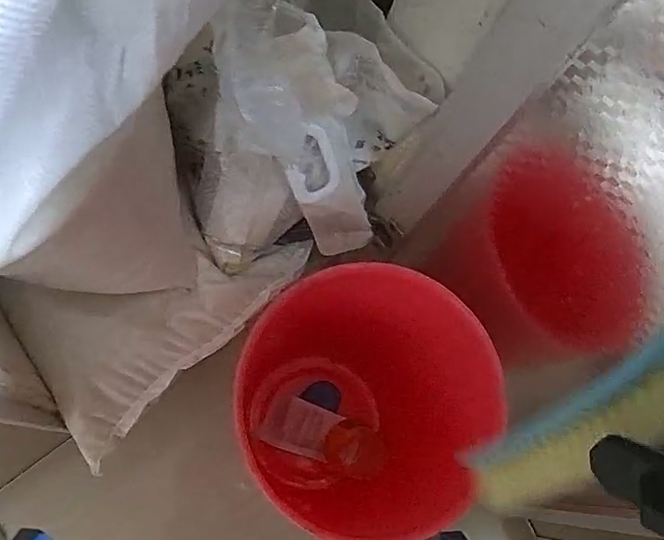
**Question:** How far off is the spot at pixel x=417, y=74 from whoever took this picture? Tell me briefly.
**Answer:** The range from the camera to the spot at pixel x=417, y=74 is 351 mm.

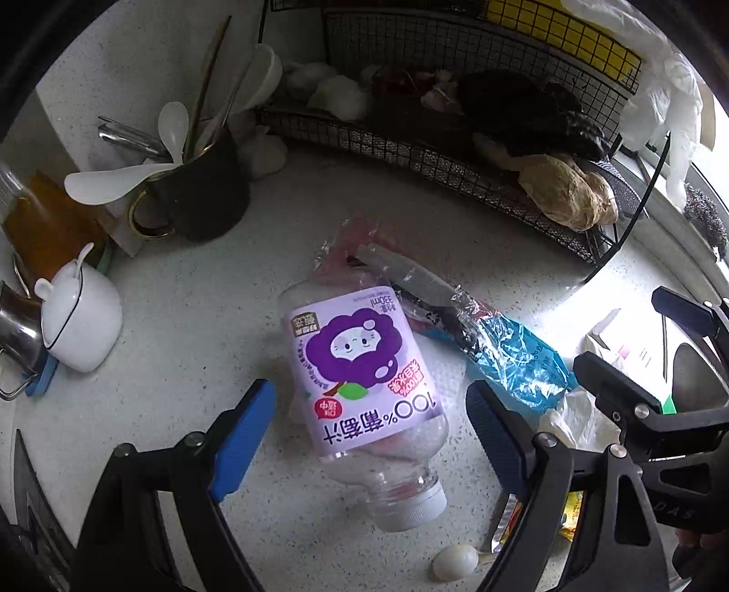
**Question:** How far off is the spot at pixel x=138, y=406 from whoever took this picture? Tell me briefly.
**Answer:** The range from the camera to the spot at pixel x=138, y=406 is 155 mm.

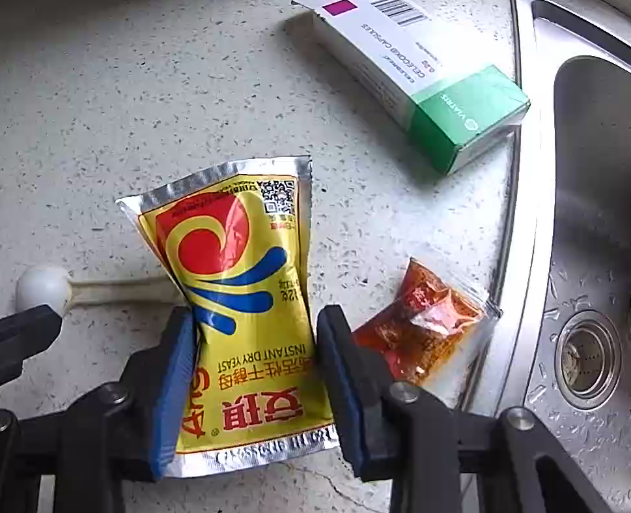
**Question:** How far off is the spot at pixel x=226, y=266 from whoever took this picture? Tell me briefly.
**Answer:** The range from the camera to the spot at pixel x=226, y=266 is 117 mm.

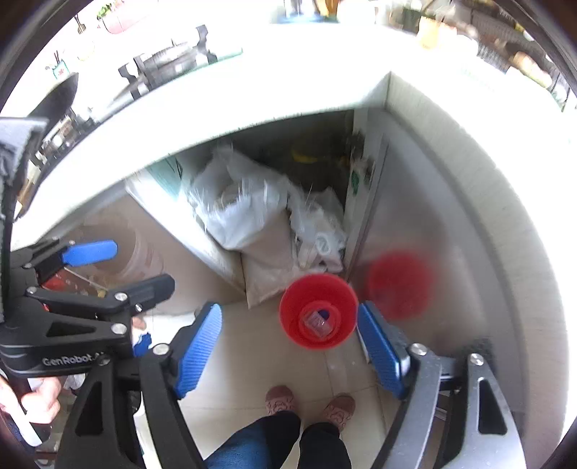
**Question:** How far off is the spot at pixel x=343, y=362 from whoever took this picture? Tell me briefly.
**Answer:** The range from the camera to the spot at pixel x=343, y=362 is 696 mm.

